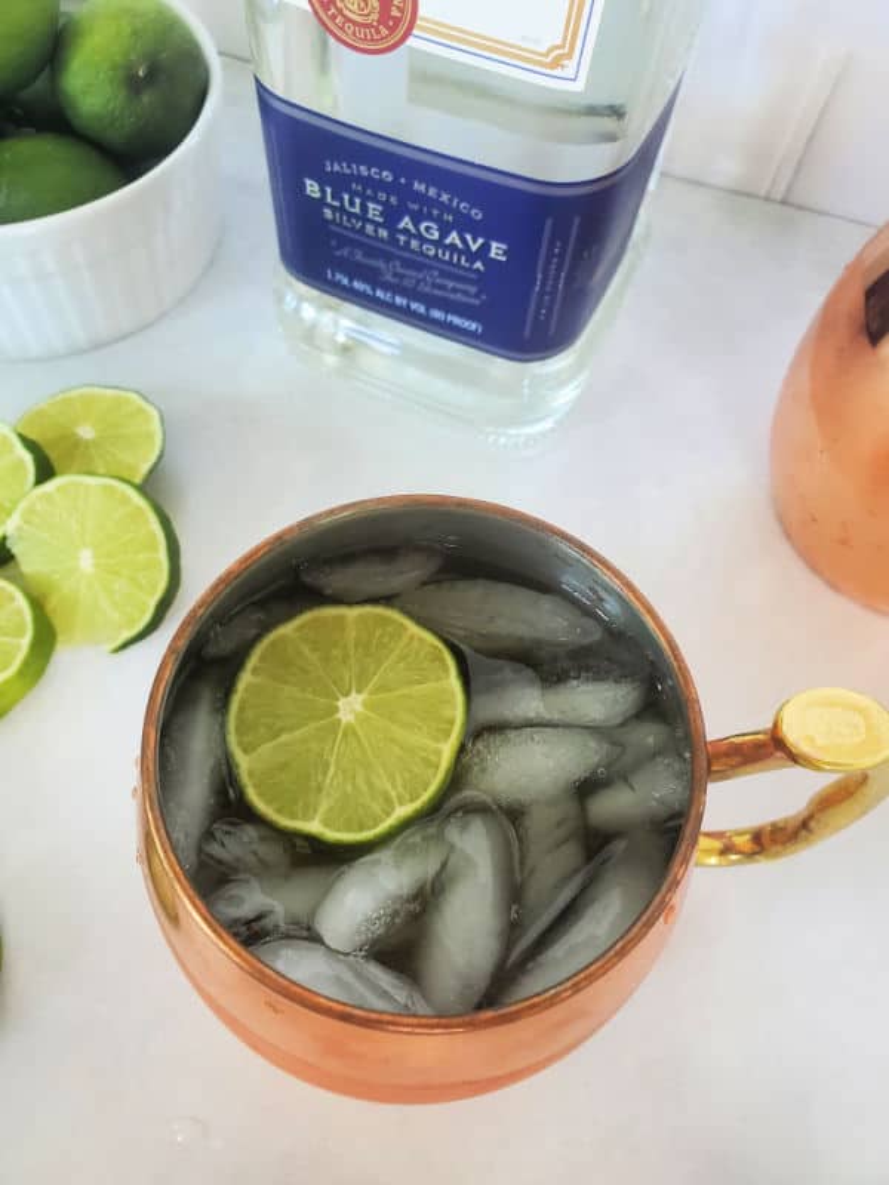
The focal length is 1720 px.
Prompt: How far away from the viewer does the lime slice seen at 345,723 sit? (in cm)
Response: ~31.0 cm

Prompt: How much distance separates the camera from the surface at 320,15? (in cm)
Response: ~33.7 cm

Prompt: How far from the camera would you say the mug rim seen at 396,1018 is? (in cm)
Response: ~24.8 cm

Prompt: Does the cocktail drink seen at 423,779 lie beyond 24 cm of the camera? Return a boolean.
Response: True

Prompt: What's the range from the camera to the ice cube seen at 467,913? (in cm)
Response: ~29.6 cm

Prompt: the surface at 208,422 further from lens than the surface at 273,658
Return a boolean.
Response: True

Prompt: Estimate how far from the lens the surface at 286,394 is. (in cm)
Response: ~41.2 cm

